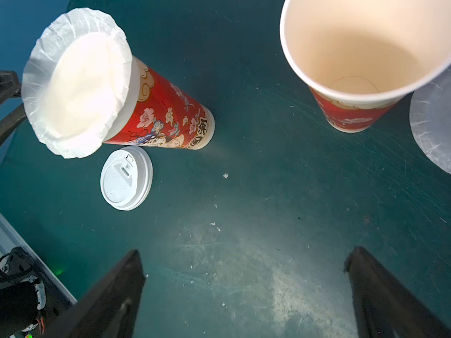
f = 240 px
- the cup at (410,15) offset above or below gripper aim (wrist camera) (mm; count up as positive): 84
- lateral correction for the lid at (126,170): left
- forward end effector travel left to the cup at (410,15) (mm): 93
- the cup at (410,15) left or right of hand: right
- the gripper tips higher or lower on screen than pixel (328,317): higher
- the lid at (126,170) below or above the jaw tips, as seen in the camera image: above
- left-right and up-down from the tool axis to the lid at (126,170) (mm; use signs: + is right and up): [-169, -115]
